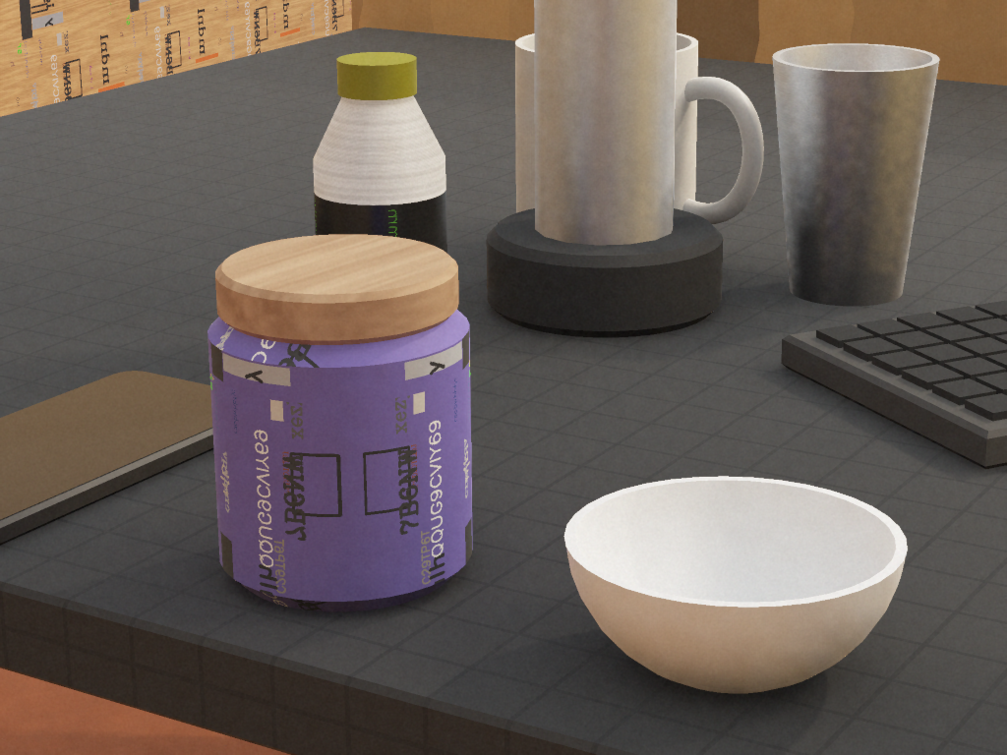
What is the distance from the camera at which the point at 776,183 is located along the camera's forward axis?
1162 mm

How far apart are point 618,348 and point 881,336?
0.108 m

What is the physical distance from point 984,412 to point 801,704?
0.691 feet

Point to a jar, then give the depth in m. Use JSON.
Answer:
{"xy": [341, 421], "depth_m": 0.615}

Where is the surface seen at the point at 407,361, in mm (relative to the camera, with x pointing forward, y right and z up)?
(617, -27, 5)

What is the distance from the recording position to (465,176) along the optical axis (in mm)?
1184

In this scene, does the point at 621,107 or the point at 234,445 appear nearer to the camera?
the point at 234,445

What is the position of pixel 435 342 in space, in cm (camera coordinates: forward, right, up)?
(62.5, -2.0, 1.0)

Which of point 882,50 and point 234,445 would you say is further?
point 882,50

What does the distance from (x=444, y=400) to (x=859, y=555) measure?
0.417ft

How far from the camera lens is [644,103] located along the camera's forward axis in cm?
89.0

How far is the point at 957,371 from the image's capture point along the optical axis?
80.0 centimetres

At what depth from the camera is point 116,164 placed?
1219 mm

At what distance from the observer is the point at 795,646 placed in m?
0.559

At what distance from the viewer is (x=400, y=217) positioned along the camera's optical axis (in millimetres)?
811

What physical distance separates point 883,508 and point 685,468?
0.240 feet

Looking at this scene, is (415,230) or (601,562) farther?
(415,230)

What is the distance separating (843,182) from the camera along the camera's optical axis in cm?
91.7
